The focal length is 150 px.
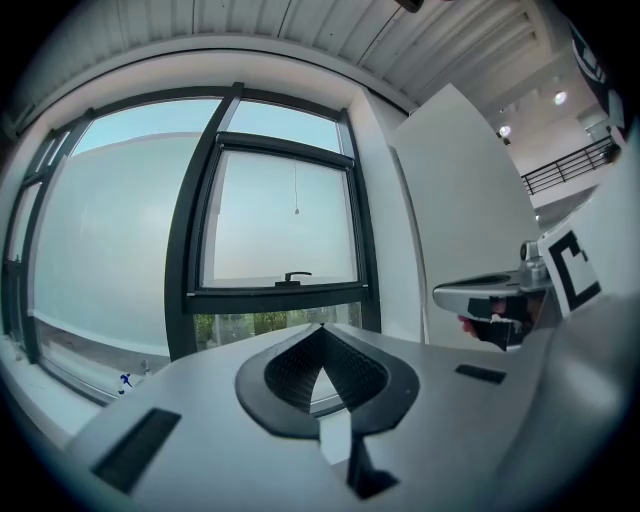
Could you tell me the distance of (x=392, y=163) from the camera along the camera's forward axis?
2.192ft

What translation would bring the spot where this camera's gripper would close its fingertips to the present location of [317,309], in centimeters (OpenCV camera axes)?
(-2.1, 23.4, 64.8)

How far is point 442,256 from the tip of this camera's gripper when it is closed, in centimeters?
55.9

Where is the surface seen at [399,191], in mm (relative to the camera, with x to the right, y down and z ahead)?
(380, -302, 645)

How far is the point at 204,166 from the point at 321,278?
0.804 metres

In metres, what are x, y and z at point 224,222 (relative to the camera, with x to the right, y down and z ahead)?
(-0.454, -0.151, 0.641)

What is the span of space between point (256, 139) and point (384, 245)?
89.6 centimetres

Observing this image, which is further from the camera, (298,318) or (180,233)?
(298,318)

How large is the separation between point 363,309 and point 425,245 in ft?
1.620

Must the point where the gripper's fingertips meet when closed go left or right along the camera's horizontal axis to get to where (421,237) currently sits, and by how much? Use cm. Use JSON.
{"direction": "right", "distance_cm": 40.3}

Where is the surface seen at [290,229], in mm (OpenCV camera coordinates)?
(-154, -129, 769)

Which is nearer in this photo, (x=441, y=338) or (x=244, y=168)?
(x=441, y=338)

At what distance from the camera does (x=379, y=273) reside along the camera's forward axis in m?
0.788

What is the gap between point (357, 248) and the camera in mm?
831

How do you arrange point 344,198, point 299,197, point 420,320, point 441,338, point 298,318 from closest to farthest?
point 441,338 → point 420,320 → point 298,318 → point 299,197 → point 344,198

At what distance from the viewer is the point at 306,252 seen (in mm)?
780

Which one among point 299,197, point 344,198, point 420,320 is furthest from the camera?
point 344,198

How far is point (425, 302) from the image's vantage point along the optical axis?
52.3 centimetres

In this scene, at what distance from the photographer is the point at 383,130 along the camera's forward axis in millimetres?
711

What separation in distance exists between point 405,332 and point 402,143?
2.980 ft

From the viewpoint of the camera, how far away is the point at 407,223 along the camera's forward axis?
61.3 centimetres

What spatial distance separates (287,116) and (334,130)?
15.83 inches

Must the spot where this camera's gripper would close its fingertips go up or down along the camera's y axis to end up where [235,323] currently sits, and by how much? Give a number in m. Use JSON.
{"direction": "down", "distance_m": 0.259}

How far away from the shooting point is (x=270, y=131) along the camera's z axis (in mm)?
820

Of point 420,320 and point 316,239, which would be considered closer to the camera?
point 420,320

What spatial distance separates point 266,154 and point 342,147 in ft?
2.106

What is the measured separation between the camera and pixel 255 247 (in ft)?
2.241
